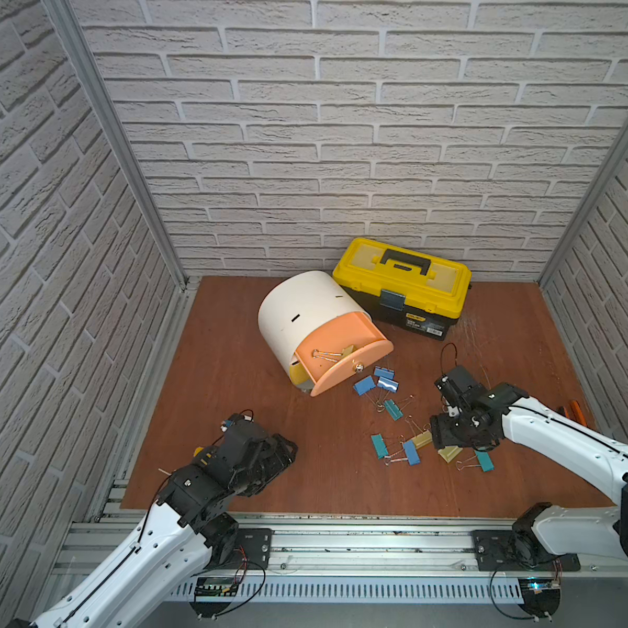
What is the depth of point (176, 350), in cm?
107.0
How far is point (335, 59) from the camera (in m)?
0.779
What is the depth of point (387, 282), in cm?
101.5
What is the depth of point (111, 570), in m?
0.473
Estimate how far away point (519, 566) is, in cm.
73.7
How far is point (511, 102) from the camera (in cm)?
84.8
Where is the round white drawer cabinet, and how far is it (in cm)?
(297, 302), 89.6 cm
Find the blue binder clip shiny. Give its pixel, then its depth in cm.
(389, 384), 97.9 cm
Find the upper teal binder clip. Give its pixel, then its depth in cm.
(393, 408), 94.0 cm
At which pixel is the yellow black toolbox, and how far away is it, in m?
(424, 295), 0.978 m
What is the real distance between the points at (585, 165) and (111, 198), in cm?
117.1
